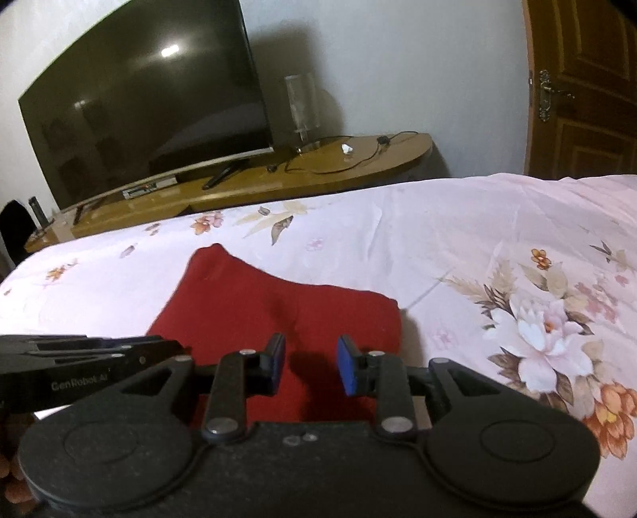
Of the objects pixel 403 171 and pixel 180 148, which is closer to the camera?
pixel 403 171

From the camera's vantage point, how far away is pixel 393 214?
0.402 meters

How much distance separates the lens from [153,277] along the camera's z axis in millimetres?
402

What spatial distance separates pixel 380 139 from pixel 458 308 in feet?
2.652

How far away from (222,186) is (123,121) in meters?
0.500

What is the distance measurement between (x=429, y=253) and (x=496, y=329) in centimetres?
12.7

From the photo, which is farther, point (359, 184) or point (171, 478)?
point (359, 184)

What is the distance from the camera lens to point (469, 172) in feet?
3.473

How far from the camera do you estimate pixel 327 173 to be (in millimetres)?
784

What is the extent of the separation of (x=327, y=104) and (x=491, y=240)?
89.9cm

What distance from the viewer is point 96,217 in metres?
1.028

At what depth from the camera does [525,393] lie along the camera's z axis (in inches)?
6.91

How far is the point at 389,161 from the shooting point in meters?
0.792

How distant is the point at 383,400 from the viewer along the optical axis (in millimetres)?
68

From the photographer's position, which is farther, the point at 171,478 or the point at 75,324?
the point at 75,324

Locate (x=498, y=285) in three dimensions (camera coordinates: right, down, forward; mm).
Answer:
(195, 17, 266)

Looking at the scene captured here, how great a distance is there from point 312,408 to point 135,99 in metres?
1.095

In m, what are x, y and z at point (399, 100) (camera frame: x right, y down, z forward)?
(0.327, -0.627, 0.934)

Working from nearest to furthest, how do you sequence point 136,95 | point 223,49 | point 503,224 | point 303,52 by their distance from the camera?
point 503,224
point 223,49
point 136,95
point 303,52

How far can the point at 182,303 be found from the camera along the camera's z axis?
0.772 ft

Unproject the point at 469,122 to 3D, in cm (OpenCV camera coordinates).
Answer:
(61.2, -57.1, 92.6)

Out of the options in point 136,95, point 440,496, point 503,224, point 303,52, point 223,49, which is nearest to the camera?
point 440,496

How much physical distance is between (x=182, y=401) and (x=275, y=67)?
1151 millimetres
